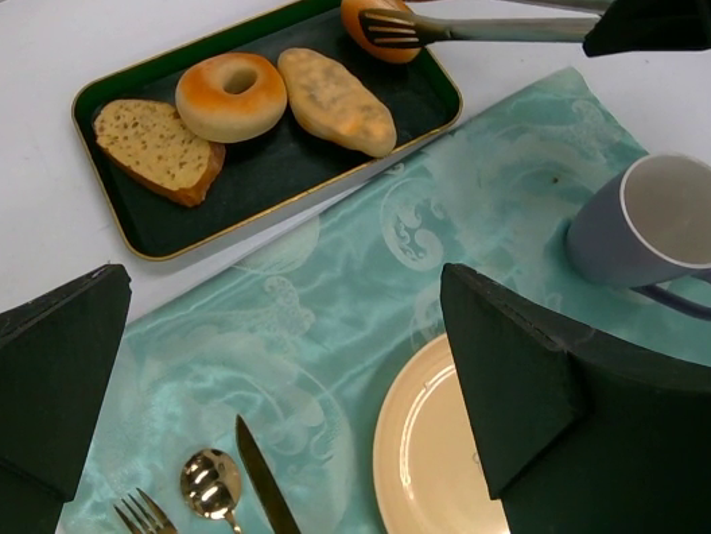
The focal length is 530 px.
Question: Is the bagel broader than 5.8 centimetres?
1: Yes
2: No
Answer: 1

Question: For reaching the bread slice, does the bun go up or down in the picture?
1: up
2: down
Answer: 2

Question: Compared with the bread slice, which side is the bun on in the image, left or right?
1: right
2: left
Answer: 1

